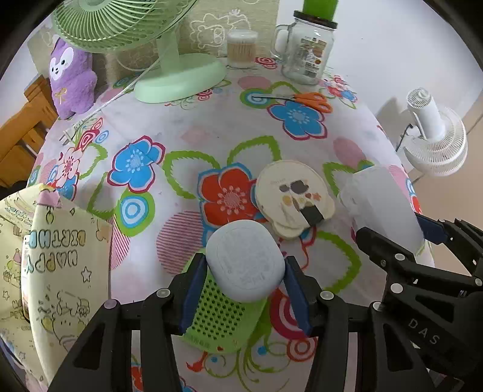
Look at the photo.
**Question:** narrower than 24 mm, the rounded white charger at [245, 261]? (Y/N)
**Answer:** N

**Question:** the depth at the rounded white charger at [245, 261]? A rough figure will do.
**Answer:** 0.10 m

